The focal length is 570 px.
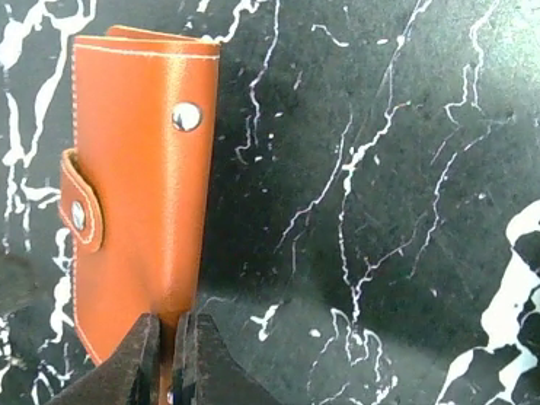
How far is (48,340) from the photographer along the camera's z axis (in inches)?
10.27

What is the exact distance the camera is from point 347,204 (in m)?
0.196

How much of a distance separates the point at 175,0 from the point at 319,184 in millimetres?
84

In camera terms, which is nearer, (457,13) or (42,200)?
(457,13)

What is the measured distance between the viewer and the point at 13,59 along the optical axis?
0.797 ft

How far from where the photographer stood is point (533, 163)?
173 millimetres

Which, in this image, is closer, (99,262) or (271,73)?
(99,262)

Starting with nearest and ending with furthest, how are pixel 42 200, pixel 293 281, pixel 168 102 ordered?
pixel 168 102, pixel 293 281, pixel 42 200

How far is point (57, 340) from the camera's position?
0.849 ft

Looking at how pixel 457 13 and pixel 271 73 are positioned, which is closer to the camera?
pixel 457 13

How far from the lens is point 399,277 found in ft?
0.631

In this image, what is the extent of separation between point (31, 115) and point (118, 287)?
125mm

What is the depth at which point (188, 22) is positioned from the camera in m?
0.208

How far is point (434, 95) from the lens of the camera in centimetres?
18.1

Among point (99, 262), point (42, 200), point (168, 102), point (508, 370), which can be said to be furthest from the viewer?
point (42, 200)

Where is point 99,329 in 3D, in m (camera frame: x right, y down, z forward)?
(-0.052, 0.039, 0.169)

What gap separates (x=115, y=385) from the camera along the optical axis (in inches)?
3.58

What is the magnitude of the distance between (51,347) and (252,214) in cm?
12.9

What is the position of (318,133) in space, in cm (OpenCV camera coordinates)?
(1.5, -2.3, 19.6)

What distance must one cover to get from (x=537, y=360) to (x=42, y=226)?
0.201 metres

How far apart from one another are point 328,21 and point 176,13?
0.056m

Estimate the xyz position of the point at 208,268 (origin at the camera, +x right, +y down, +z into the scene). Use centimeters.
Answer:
(-2.4, 2.6, 22.0)
